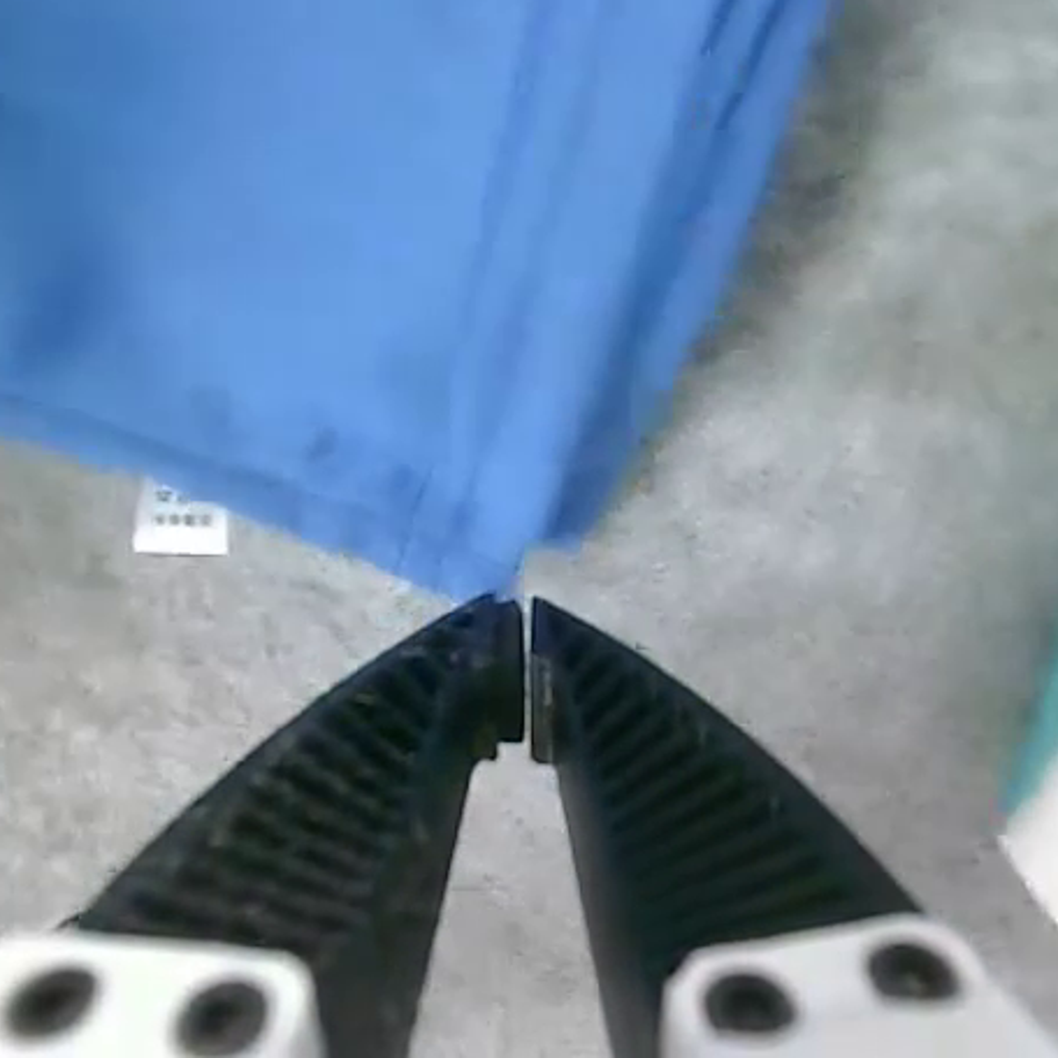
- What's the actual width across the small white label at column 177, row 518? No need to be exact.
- roughly 18mm
